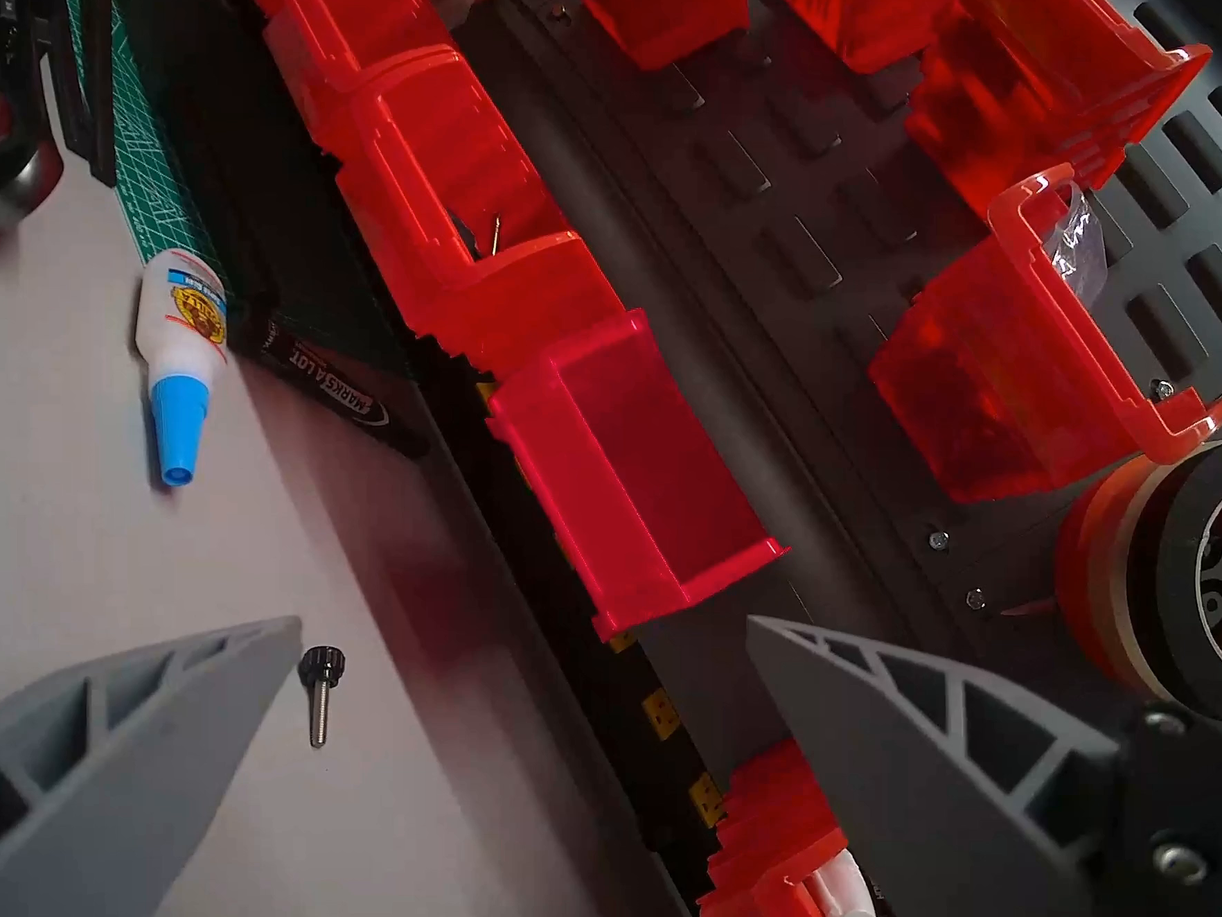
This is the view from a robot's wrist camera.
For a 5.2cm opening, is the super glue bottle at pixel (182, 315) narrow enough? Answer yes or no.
yes
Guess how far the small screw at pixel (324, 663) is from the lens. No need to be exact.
Roughly 22cm.
